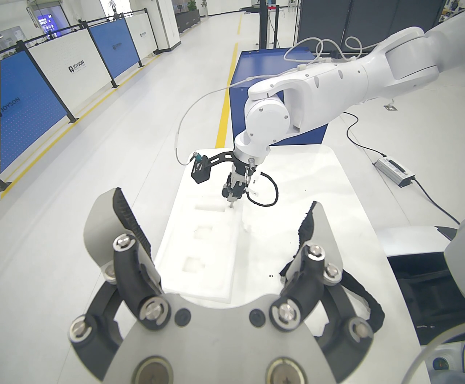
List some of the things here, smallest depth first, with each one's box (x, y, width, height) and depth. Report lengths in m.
- white foam tray: [155, 163, 87, 140], 0.443 m
- blue barrier panel: [229, 47, 98, 98], 0.902 m
- silver power adapter: [373, 156, 43, 32], 1.210 m
- white barrier panel: [29, 29, 82, 83], 2.588 m
- blue barrier panel: [90, 19, 49, 59], 3.348 m
- white barrier panel: [126, 13, 32, 46], 4.114 m
- green potted plant: [187, 0, 10, 11], 5.472 m
- white barrier panel: [207, 0, 49, 15], 5.791 m

